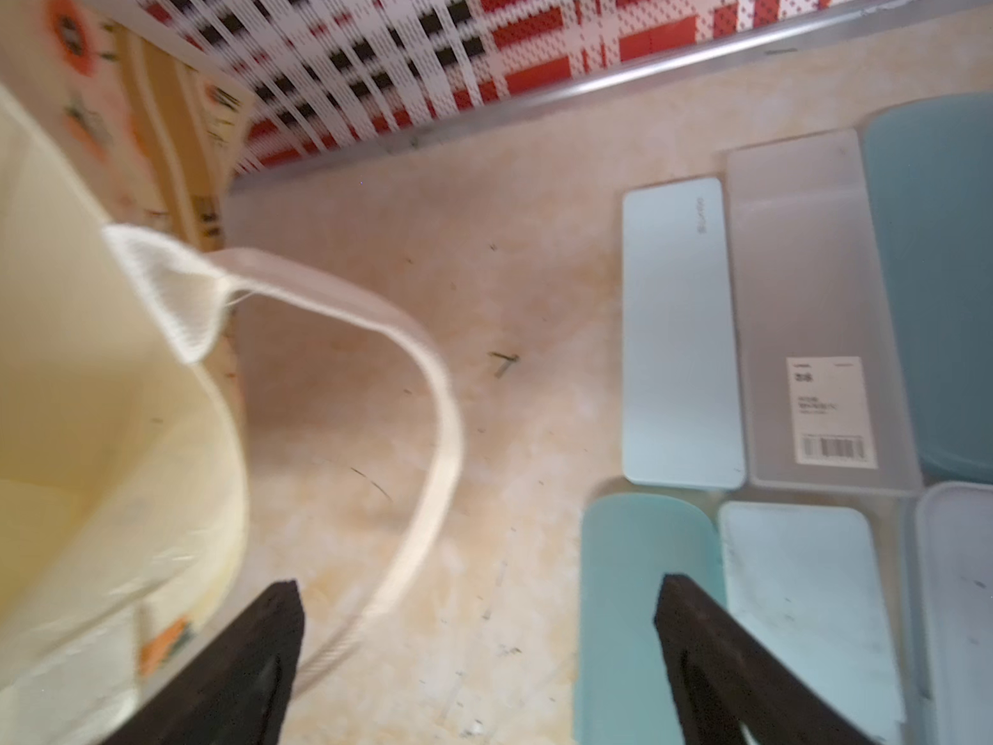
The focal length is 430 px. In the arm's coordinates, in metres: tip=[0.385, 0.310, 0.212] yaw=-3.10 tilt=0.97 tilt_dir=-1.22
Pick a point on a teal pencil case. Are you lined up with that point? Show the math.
Teal pencil case: at (639, 625)
Where the gripper would land if lowered straight down: (607, 603)
Gap right in the image: about 0.017 m
Gap up in the image: about -0.010 m
Image right, in the arm's axes = (cos(yaw), sin(yaw)) = (cos(-3.10), sin(-3.10)) = (-0.999, -0.042)
Image up, in the arm's axes = (-sin(yaw), cos(yaw)) = (0.042, -0.999)
Move = gap right * image right + gap up * image up = 0.017 * (-0.999, -0.042) + (-0.010) * (0.042, -0.999) = (-0.017, 0.009) m
Target = tip + move = (0.385, 0.310) + (-0.017, 0.009) = (0.368, 0.319) m
Distance to move = sqrt((-0.017)^2 + 0.009^2) = 0.019 m
Lined up (within 0.02 m)? 0.019 < 0.02, so yes
